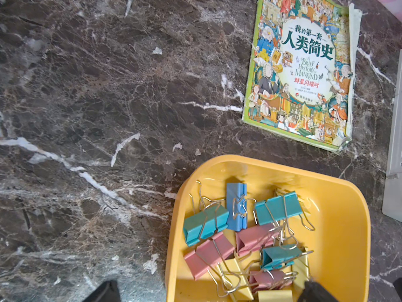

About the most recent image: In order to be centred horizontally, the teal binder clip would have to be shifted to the left.
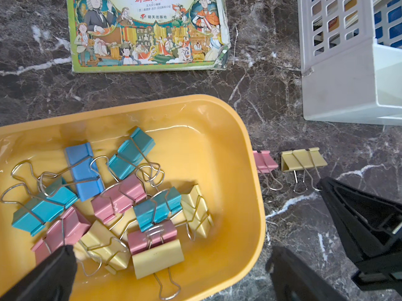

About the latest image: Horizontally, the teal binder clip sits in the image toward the left.
